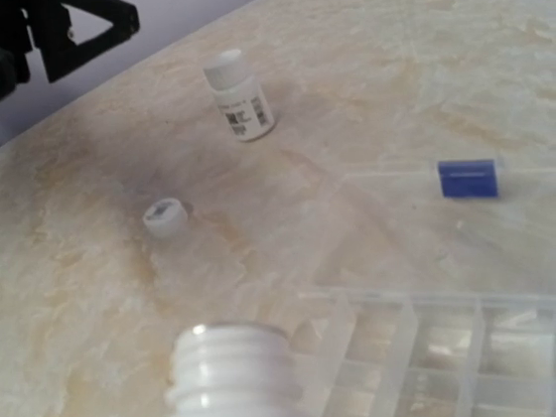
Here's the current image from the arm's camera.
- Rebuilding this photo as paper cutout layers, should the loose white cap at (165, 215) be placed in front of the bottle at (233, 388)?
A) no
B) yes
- A
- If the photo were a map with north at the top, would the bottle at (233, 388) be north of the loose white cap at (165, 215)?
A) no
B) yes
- A
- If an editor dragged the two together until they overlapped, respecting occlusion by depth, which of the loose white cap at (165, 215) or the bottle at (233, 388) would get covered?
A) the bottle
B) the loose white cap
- B
